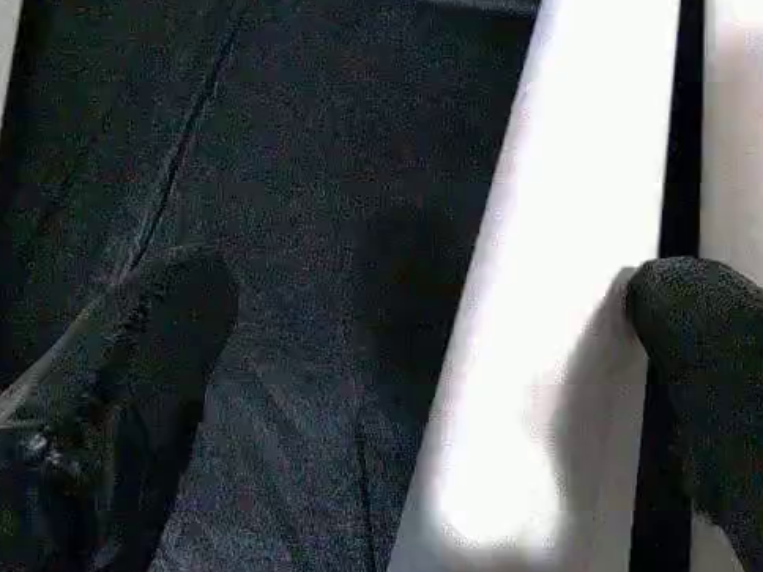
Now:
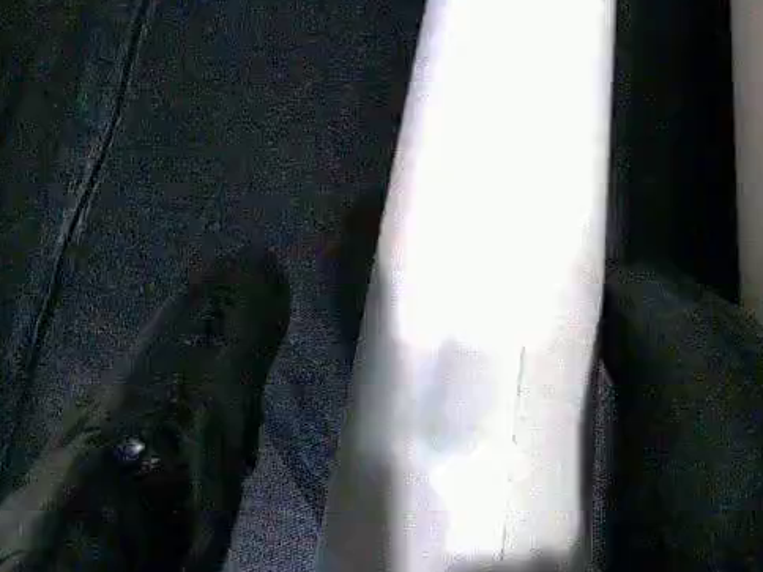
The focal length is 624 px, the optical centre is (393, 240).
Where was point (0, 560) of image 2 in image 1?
on the gripper
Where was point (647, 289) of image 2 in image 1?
on the gripper
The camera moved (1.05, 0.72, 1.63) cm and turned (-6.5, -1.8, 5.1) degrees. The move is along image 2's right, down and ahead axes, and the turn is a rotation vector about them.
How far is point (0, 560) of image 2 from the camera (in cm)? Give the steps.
Same point in image 1: it moves with the camera, so can't triangulate
Estimated depth ≈ 4.8 cm
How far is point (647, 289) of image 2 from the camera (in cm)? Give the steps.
Same point in image 1: it moves with the camera, so can't triangulate
Estimated depth ≈ 9.2 cm
